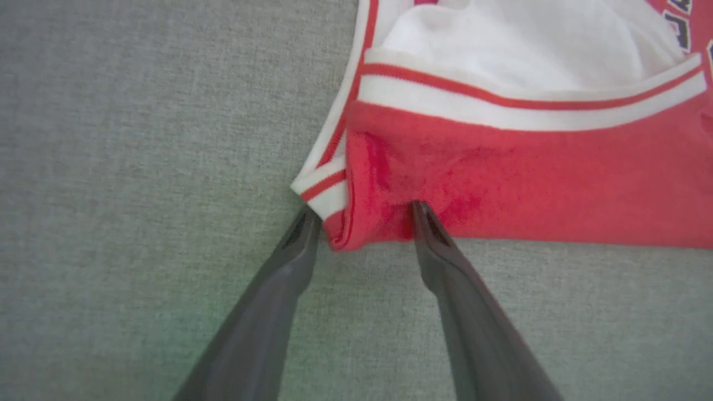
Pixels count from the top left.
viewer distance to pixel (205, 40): 99 mm
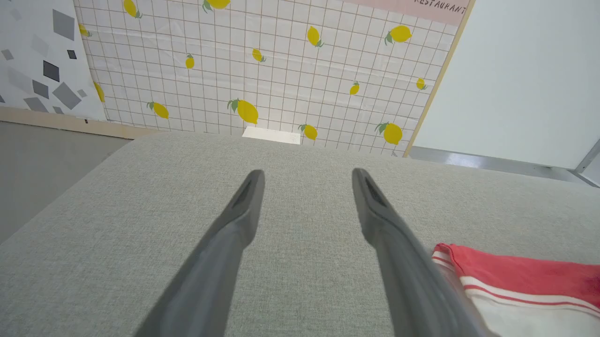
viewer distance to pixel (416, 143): 1148 mm
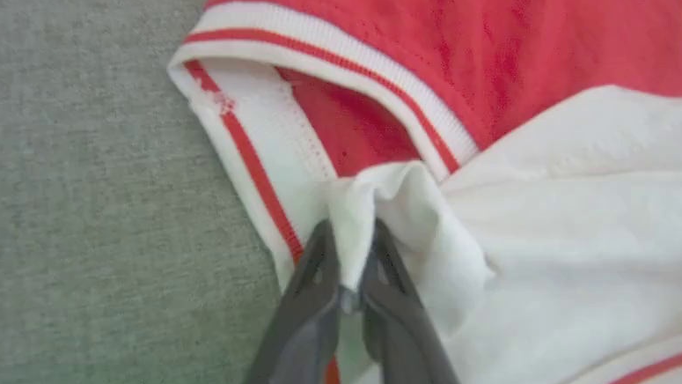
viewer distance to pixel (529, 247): 98 mm
